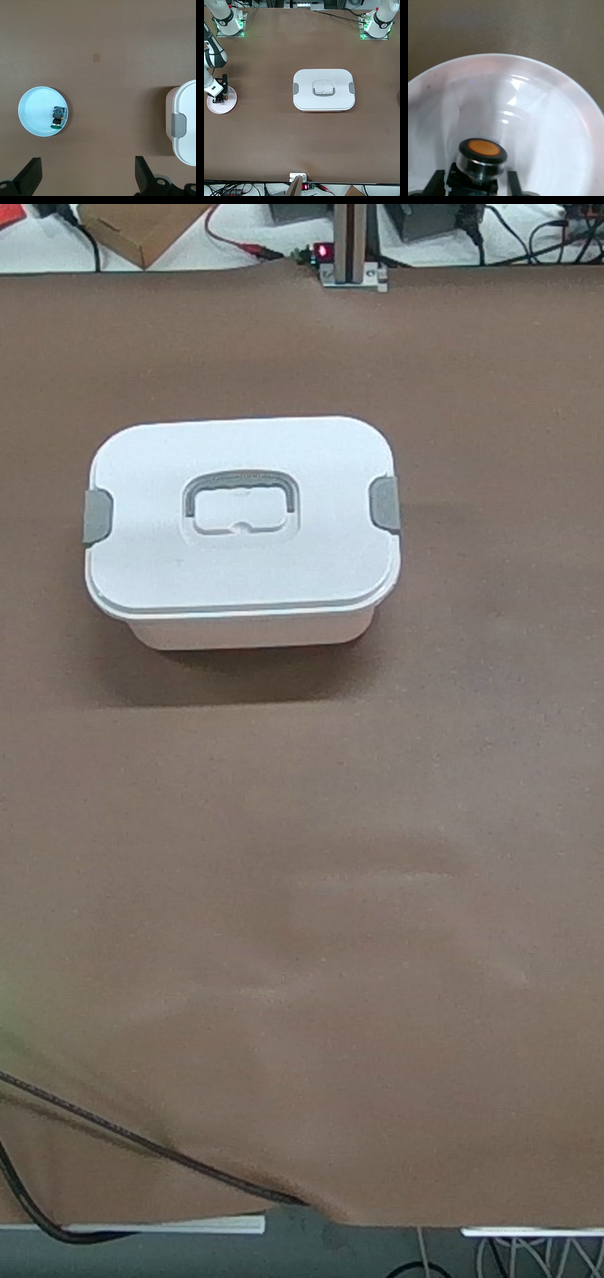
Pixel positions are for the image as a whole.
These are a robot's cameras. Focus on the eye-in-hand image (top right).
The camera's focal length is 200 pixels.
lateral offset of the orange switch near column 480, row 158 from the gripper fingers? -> 0.4 centimeters right
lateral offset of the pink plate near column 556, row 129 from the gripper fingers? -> 5.9 centimeters right
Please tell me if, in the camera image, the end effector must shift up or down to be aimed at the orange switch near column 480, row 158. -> up
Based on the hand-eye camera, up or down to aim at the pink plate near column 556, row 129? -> up
